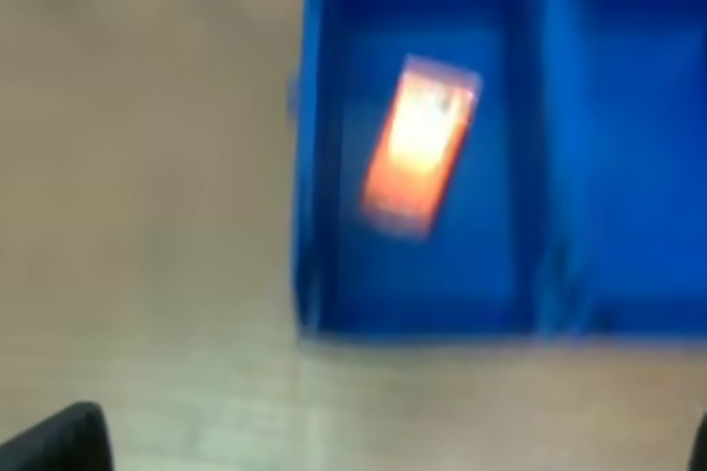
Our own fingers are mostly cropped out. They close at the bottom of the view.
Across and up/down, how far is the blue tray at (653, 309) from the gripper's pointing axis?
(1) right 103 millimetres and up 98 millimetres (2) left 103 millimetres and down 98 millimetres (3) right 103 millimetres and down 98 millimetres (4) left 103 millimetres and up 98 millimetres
3
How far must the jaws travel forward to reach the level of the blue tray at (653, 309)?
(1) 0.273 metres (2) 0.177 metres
2
